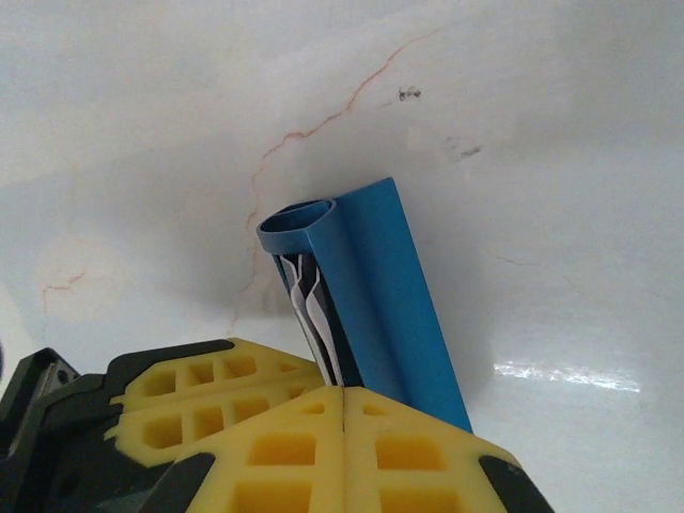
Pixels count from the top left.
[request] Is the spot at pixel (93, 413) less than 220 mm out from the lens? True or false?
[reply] True.
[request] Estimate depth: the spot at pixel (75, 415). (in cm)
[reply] Roughly 11.6 cm.
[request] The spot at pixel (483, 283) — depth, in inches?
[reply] Roughly 5.1 in.
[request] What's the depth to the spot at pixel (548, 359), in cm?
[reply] Roughly 13.0 cm.
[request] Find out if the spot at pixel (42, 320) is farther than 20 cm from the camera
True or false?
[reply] True.
